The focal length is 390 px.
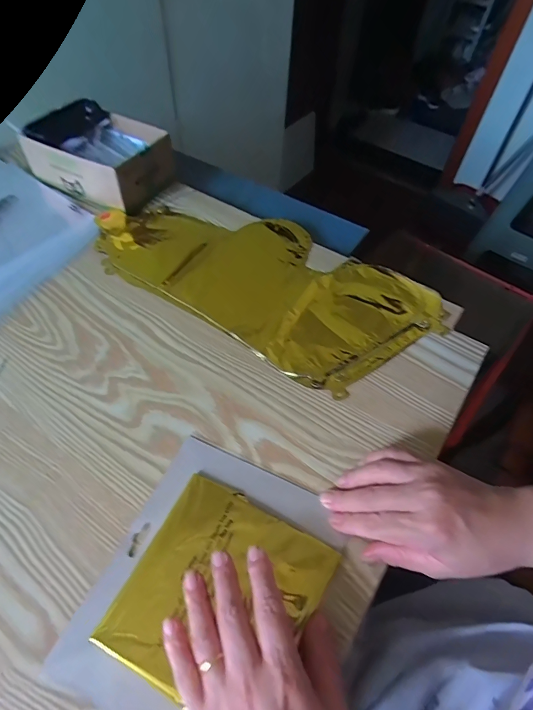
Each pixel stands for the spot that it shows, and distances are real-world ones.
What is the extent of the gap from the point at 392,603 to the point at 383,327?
30.2cm

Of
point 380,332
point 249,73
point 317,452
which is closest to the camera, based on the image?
point 317,452

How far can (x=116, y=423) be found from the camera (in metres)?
0.376

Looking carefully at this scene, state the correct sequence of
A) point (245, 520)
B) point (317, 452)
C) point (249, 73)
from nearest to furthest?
1. point (245, 520)
2. point (317, 452)
3. point (249, 73)

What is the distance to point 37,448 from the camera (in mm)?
361

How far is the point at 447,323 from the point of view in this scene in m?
0.469

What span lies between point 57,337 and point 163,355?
0.124 metres

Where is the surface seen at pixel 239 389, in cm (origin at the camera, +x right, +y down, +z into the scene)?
(-2.8, 3.7, 40.5)

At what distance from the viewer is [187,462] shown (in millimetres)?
354

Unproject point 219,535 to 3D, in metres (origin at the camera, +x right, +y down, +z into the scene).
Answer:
(-0.038, 0.146, 0.313)

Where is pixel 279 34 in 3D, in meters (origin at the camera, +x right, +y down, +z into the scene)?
(0.034, -0.871, 1.086)

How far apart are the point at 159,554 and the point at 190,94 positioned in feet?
4.050

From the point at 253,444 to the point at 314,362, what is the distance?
113 mm

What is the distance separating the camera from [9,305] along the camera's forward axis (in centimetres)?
46.1

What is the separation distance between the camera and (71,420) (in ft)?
1.240

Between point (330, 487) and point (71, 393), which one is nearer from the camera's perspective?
point (330, 487)

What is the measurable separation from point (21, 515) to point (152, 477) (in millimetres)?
111

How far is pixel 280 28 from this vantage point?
1075 millimetres

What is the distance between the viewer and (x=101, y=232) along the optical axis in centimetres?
54.6

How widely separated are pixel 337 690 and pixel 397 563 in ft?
0.308

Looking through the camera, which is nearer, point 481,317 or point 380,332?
point 380,332

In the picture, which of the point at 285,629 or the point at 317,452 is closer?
the point at 285,629

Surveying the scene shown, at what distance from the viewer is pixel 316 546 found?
31.3 centimetres
